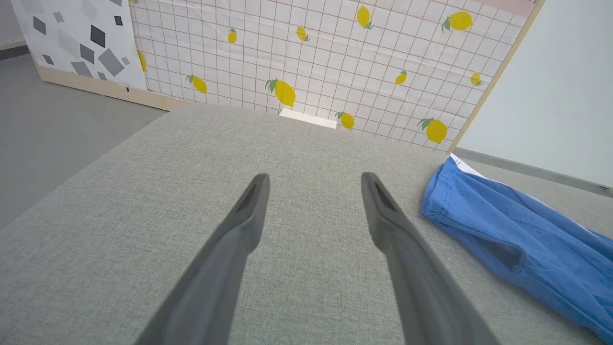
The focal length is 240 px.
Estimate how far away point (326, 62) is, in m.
0.808
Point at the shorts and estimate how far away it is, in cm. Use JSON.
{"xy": [517, 239], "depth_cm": 21.7}
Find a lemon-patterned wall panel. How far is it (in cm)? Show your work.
Location: (311, 58)
Opposite edges: (145, 75), (499, 75)
Size in pixels = 499 - 145 = 354 px
Actual size: about 129.5 cm
Depth = focal length * actual size / size in pixels = 240 * 129.5 / 354 = 87.8 cm
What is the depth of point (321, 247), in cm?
21.3
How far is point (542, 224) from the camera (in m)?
0.242
